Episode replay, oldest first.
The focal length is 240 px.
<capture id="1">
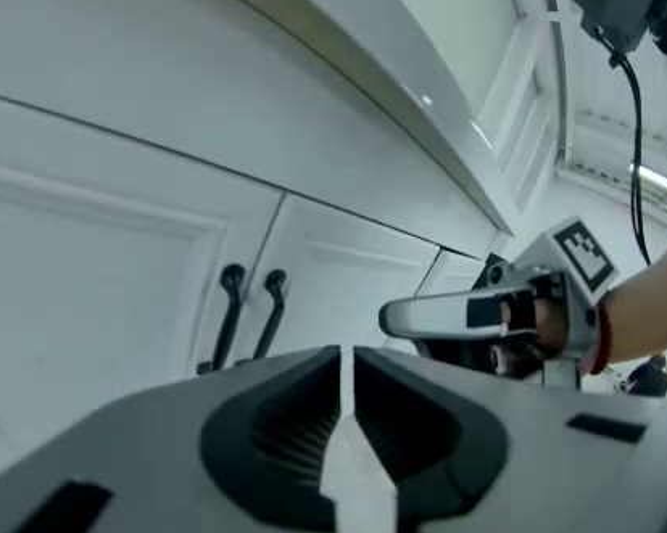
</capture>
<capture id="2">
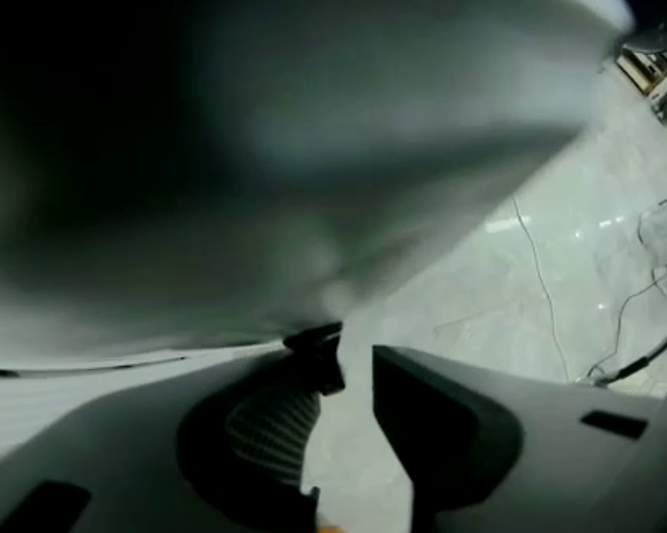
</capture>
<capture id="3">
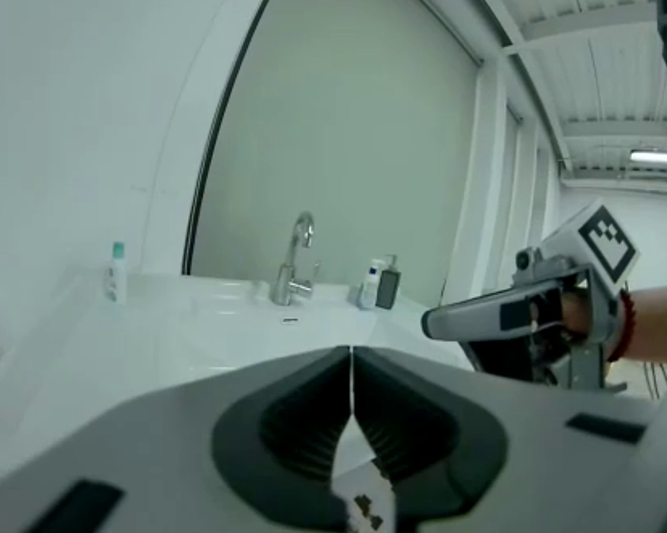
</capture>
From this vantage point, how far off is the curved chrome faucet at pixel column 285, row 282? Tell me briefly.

It's 639 mm away.

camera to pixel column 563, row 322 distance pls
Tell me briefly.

The depth is 139 mm.

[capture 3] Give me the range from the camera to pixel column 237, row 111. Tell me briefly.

Pixel column 237, row 111 sits about 676 mm away.

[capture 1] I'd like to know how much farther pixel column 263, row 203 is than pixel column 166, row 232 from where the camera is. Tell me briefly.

30 mm.

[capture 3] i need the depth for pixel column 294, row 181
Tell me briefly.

848 mm, roughly.

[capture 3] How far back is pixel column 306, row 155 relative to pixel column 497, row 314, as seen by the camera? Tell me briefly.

Estimated 705 mm.

